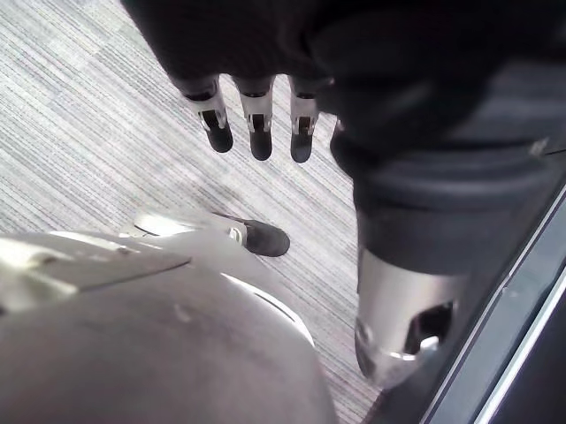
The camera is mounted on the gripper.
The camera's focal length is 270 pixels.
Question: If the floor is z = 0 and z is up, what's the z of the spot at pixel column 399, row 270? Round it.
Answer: It's 20 inches up.

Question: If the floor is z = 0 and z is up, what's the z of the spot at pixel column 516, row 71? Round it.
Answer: Its height is 21 inches.

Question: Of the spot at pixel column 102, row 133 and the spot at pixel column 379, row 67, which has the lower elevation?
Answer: The spot at pixel column 102, row 133 is lower.

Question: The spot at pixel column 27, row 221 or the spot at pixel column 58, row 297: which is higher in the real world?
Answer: The spot at pixel column 58, row 297 is higher.

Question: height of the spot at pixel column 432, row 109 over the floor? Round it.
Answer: Its height is 21 inches.

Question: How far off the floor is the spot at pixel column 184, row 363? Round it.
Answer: It's 19 inches up.

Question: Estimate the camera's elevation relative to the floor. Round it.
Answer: It's 22 inches up.

